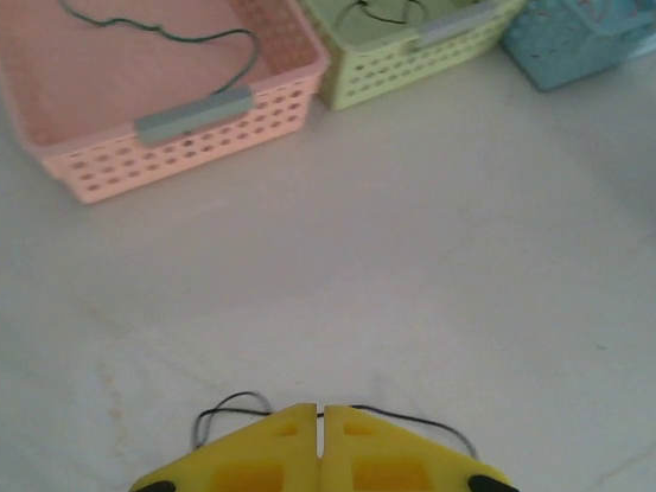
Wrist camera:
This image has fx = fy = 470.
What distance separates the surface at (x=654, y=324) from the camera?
38.1 cm
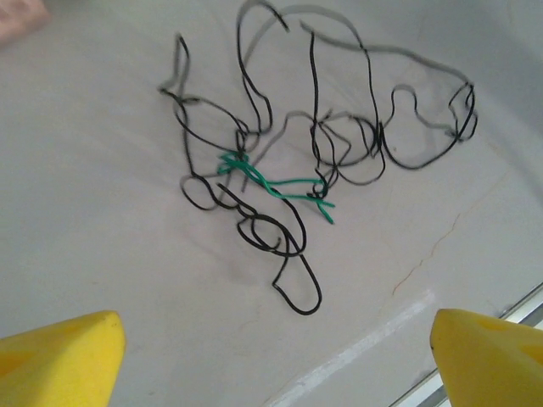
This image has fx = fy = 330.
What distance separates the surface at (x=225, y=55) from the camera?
28.4 cm
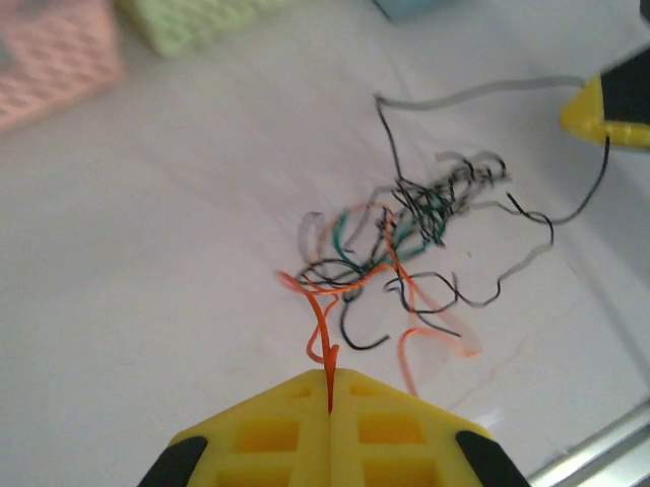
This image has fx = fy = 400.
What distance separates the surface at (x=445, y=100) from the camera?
36.5 cm
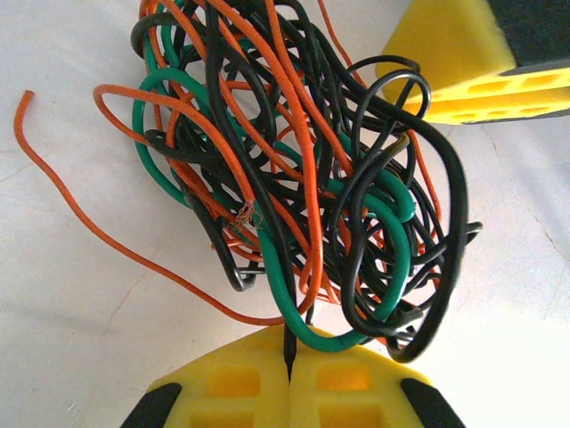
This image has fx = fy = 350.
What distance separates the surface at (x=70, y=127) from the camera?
10.3 cm
